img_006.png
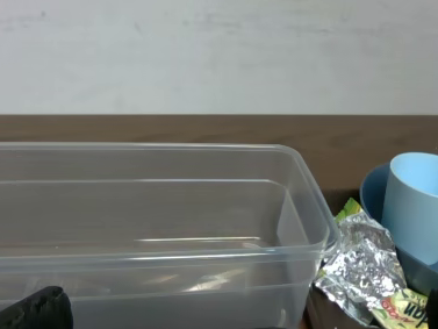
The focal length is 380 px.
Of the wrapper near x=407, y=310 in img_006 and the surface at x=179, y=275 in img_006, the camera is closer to the surface at x=179, y=275 in img_006.
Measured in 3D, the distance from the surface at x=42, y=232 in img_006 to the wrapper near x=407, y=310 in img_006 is thirty-one centimetres.
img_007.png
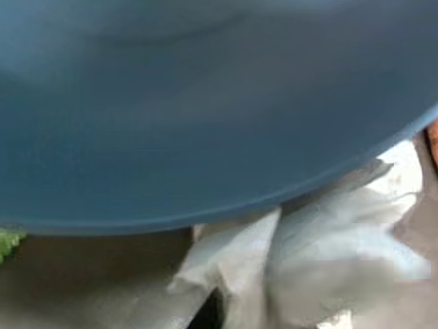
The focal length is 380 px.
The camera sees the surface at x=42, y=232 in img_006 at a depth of thirty-four centimetres.
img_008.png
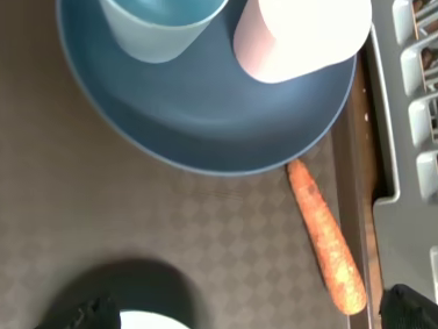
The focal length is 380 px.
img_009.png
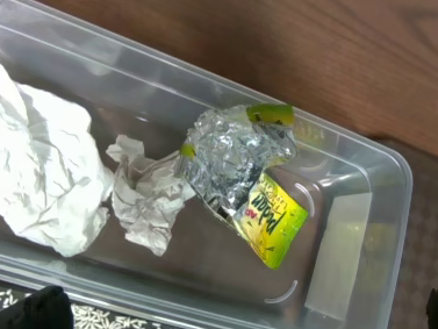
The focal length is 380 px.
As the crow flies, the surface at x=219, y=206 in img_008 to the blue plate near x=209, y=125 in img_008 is six centimetres.
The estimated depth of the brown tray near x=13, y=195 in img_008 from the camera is twenty-five centimetres.
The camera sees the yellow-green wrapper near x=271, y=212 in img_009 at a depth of twenty-nine centimetres.
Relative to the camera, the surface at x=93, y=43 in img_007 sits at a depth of ten centimetres.
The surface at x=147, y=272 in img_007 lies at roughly eleven centimetres from the camera.
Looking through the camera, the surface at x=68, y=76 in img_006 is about fifty-seven centimetres away.
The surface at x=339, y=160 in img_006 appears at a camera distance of fifty-one centimetres.
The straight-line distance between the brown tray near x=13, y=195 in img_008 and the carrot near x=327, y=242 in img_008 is twenty-two centimetres.
